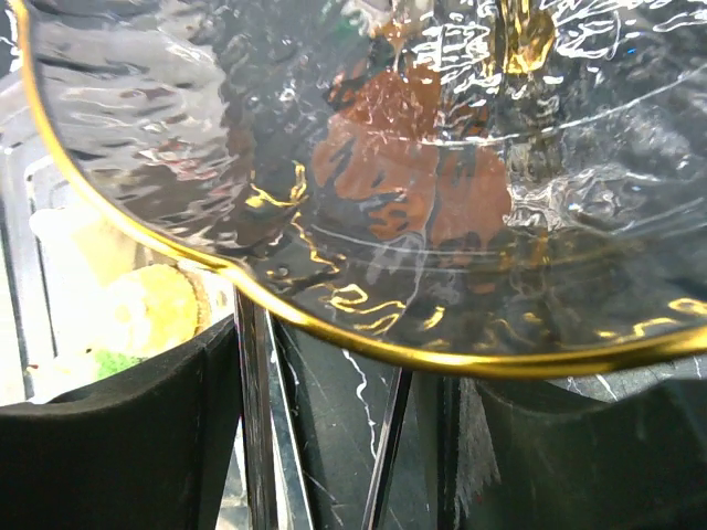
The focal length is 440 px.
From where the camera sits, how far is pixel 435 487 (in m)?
0.11

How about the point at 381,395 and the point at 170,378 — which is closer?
the point at 170,378

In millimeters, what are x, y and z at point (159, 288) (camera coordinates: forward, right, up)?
(238, -107, -11)

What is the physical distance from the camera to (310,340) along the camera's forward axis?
8.81 inches

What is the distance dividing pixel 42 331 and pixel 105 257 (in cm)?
11.6

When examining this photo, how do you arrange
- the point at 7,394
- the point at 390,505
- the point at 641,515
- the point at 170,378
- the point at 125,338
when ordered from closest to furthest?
the point at 641,515, the point at 170,378, the point at 390,505, the point at 125,338, the point at 7,394

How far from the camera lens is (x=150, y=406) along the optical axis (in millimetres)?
69

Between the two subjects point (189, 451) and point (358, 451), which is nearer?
point (189, 451)

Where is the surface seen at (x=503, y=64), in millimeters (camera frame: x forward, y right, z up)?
(174, 60, 82)

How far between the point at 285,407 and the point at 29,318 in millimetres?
228

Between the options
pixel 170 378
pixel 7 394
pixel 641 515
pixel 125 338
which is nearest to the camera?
pixel 641 515

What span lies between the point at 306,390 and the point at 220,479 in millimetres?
118

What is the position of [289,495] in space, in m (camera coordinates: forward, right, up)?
(0.229, -0.034, -0.120)

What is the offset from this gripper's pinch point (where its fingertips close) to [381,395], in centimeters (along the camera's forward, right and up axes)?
(5.9, 2.1, -4.4)

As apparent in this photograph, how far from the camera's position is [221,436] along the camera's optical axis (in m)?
0.11

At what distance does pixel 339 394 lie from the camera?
8.57 inches

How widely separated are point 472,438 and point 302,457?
0.17 meters

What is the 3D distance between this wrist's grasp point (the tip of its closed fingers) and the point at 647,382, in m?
0.12

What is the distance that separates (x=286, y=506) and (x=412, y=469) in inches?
2.98

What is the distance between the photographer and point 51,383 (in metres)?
0.25

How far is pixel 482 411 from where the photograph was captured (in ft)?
0.24

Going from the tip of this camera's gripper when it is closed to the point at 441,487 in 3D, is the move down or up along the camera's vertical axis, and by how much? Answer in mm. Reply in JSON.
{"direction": "down", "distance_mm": 35}

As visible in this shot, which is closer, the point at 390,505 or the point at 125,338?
the point at 390,505

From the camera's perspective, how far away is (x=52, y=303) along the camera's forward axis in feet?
1.01

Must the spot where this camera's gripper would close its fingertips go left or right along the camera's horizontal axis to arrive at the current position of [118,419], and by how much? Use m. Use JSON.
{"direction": "left", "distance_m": 0.024}

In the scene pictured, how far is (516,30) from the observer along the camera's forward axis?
0.17m
